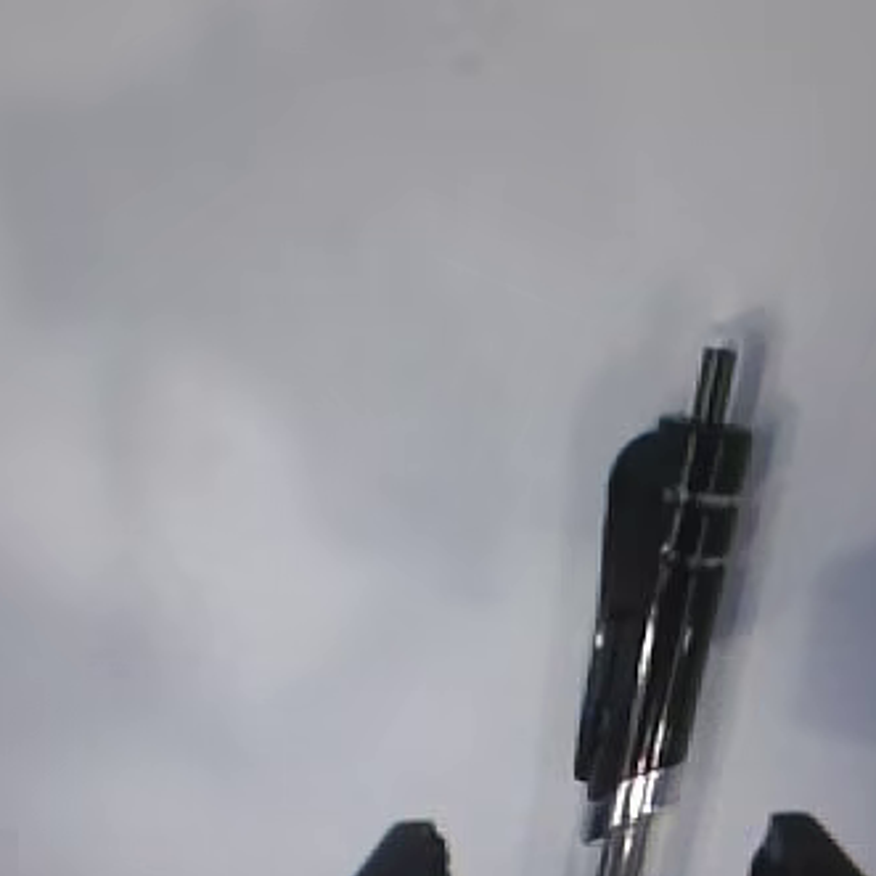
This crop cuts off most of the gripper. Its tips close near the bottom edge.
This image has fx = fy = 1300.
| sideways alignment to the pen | Right 1.1 cm |
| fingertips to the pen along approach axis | 4.2 cm |
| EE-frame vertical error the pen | Up 2.2 cm |
